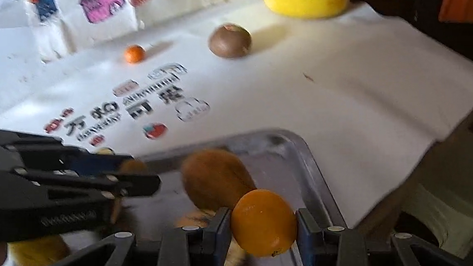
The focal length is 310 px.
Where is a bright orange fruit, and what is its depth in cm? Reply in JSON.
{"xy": [264, 223], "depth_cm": 12.6}
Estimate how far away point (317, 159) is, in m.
0.298
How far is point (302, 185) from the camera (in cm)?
26.7
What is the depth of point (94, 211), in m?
0.148
